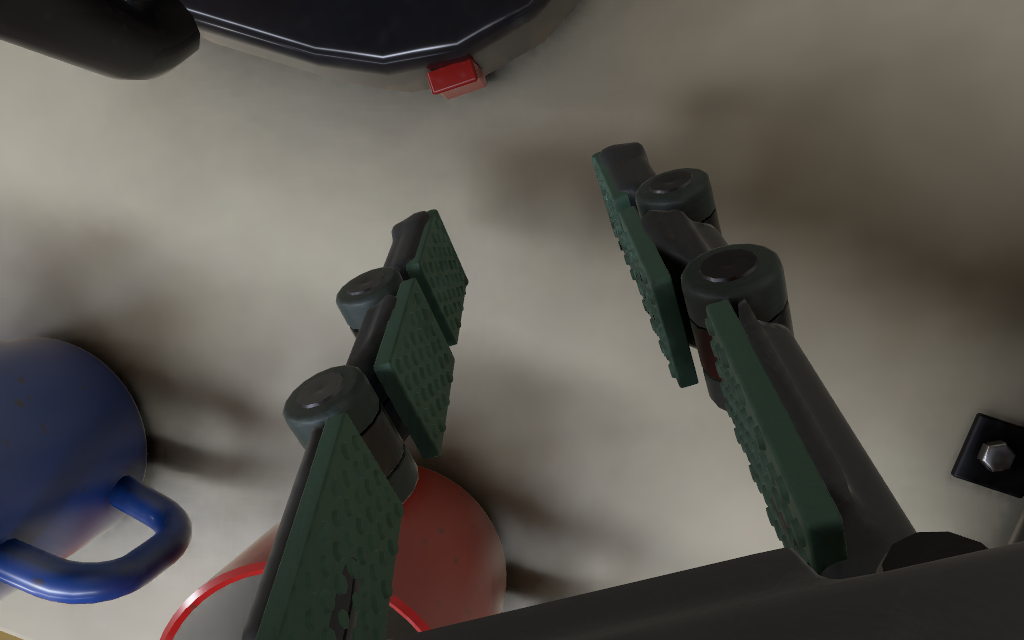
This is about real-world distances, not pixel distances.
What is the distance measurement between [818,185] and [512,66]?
104mm

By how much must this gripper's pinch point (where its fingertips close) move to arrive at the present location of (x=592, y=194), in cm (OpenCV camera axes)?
(2.2, -2.4, 5.2)

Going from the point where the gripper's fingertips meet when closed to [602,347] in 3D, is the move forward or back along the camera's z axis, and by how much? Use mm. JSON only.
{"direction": "forward", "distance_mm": 58}

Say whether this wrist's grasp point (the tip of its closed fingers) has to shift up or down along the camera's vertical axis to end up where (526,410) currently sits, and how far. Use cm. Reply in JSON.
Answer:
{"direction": "down", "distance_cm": 4.8}

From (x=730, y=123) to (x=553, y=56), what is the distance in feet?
0.196

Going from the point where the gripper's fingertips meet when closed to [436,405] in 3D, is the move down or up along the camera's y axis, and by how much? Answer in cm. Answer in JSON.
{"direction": "down", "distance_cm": 3.4}

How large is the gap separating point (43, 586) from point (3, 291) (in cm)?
12.5

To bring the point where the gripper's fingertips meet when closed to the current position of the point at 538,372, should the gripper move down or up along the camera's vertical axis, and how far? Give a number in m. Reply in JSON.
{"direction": "down", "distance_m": 0.034}

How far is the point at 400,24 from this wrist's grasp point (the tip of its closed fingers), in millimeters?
76

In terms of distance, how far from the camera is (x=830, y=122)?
8.25 inches

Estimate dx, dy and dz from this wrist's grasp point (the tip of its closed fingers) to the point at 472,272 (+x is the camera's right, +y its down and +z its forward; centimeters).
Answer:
(-1.8, 0.0, 6.0)

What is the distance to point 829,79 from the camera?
208 millimetres

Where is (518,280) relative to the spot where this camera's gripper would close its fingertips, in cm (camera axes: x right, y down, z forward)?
(-0.2, 0.3, 5.9)

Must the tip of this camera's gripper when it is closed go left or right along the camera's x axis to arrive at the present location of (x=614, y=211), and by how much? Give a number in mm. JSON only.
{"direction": "right", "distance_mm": 19}

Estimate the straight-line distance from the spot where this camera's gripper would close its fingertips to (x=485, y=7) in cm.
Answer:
7.0

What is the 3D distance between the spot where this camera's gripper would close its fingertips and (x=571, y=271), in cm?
5.8

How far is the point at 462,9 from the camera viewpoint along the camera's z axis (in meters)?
0.184

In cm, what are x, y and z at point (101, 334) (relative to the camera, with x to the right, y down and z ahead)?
(-15.1, 0.5, 25.1)

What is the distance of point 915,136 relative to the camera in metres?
0.207

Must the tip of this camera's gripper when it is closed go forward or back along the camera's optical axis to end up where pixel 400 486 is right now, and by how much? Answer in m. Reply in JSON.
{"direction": "back", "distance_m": 0.043}
